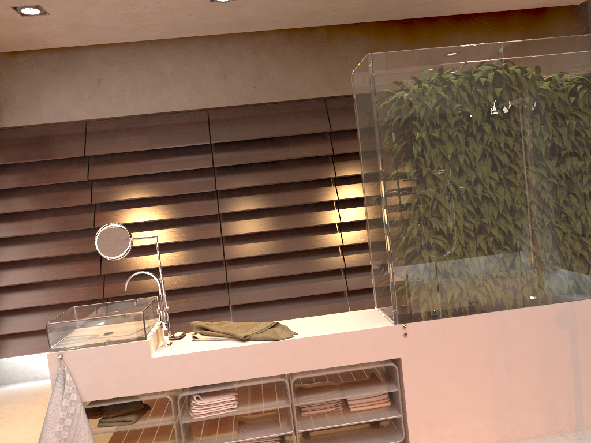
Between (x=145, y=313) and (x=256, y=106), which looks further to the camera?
(x=256, y=106)

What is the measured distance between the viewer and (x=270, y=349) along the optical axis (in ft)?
7.36

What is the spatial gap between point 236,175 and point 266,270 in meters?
0.82

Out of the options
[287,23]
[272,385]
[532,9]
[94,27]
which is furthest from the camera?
[532,9]

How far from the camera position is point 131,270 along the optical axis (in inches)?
161

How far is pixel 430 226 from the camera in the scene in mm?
2277

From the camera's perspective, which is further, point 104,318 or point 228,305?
point 228,305

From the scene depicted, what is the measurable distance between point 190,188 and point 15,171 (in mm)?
1367

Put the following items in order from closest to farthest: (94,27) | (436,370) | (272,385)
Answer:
(436,370), (272,385), (94,27)

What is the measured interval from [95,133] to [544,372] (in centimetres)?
355

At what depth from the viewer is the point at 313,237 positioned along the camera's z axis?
14.0ft

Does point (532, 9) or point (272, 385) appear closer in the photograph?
point (272, 385)

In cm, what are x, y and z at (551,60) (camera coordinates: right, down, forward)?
(115, -72, 229)

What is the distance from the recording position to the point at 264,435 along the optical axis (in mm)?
2269

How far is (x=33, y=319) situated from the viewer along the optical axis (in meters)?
4.08

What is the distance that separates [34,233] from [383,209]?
9.84 feet

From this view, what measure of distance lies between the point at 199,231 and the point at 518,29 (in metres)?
3.19

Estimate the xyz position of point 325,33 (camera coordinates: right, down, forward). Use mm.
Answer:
(245, -1547, 4214)

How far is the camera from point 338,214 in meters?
4.25

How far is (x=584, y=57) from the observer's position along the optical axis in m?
2.30

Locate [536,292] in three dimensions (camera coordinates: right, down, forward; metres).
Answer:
(1.10, 0.33, 2.34)

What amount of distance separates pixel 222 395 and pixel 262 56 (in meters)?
2.85

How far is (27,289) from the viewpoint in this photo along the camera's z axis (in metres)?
4.09
